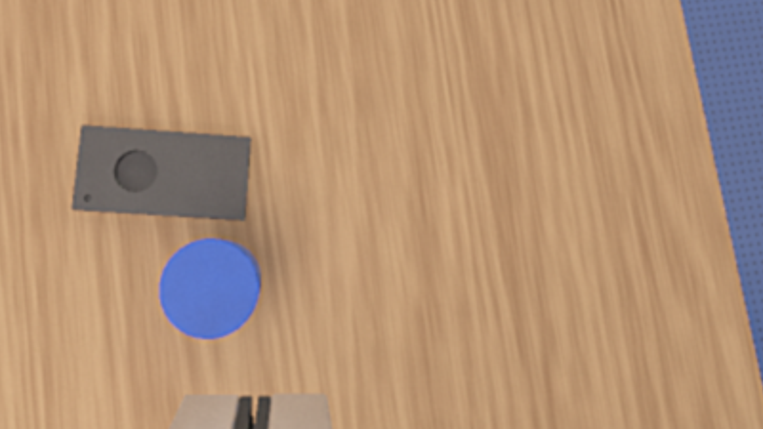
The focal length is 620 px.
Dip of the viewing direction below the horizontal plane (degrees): 80°
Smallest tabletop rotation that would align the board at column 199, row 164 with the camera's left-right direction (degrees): 3°
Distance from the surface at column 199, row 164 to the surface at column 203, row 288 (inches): 4 in
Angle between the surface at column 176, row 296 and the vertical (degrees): 90°
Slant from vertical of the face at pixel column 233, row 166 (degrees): 90°
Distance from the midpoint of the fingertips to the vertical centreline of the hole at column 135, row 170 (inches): 4 in
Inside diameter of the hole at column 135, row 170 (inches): 1 in
